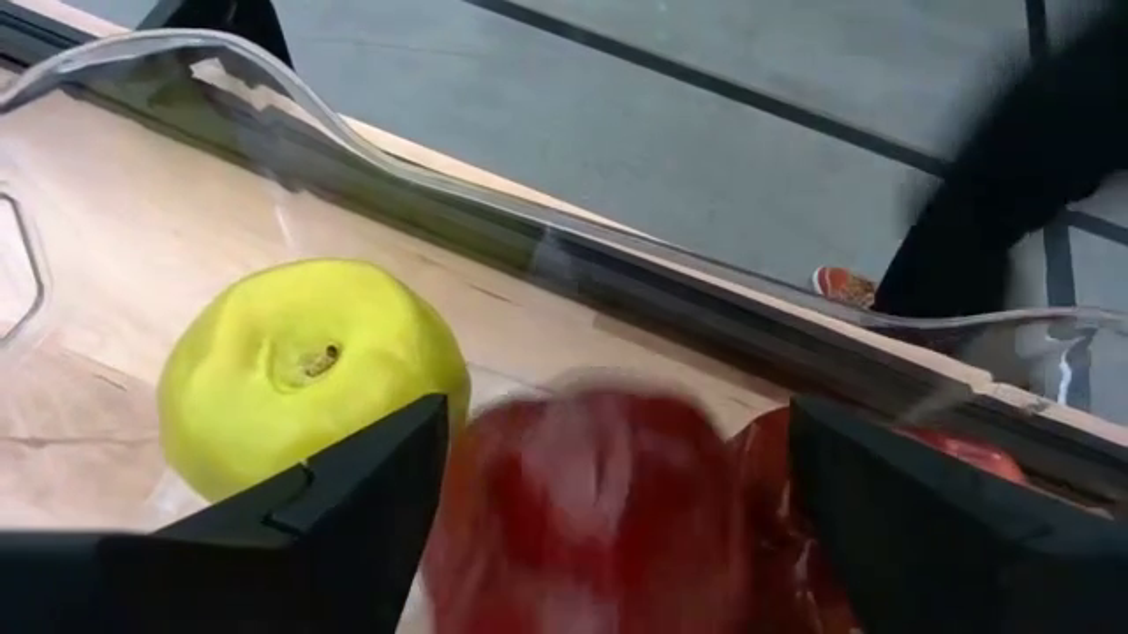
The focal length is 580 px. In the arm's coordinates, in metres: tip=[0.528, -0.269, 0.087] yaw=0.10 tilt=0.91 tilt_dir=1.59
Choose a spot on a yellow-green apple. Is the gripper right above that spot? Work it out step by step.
Yellow-green apple: at (311, 381)
Where the gripper would land: (565, 524)
Error right in the picture ≈ -0.067 m
Error up in the picture ≈ 0.015 m
Picture right, in the arm's axes = (cos(yaw), sin(yaw)) = (cos(0.10), sin(0.10)) = (0.995, 0.100)
Picture up, in the arm's axes = (-sin(yaw), cos(yaw)) = (-0.100, 0.995)
Move = error right × picture right + error up × picture up = -0.067 × (0.995, 0.100) + 0.015 × (-0.100, 0.995) = (-0.068, 0.008) m
New position = tip + move = (0.528, -0.269) + (-0.068, 0.008) = (0.460, -0.261) m
Length of the move = √((-0.068)² + 0.008²) = 0.068 m
Lined up (within 0.02 m)? 0.068 ≥ 0.02, so no
